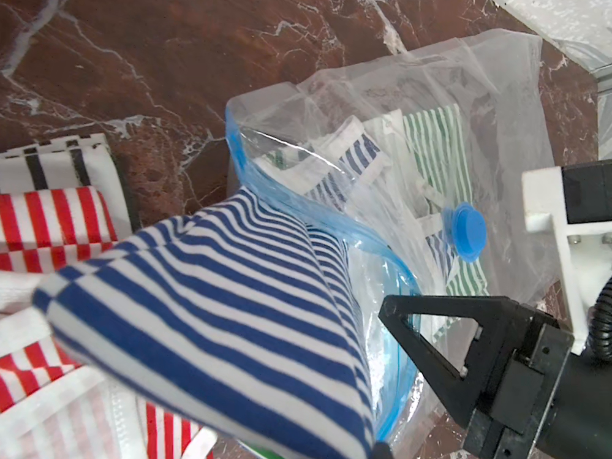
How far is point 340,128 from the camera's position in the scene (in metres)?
0.307

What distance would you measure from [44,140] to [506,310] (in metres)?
0.252

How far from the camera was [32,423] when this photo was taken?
187 mm

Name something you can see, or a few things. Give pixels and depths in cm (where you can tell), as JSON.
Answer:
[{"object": "green-striped garment", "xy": [438, 147], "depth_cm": 37.9}, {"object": "vacuum bag", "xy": [508, 108]}]

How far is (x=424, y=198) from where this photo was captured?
355 millimetres

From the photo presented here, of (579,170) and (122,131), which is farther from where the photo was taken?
(122,131)

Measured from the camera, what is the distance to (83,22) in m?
0.243

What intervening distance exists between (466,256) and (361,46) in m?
0.196

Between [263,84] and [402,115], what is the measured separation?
0.130m

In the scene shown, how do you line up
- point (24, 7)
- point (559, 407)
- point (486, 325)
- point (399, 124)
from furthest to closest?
point (399, 124) > point (24, 7) > point (486, 325) > point (559, 407)

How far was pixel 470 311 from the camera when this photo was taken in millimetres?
217

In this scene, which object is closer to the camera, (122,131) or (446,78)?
(122,131)

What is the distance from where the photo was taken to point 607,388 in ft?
0.569

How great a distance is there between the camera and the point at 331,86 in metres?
0.321

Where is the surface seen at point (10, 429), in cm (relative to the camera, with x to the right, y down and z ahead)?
(-11.6, 7.5, 18.3)

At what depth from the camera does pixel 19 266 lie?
18.7cm

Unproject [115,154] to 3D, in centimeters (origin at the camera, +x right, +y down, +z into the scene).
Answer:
(-10.4, -3.9, 24.8)

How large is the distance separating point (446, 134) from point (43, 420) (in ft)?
1.173
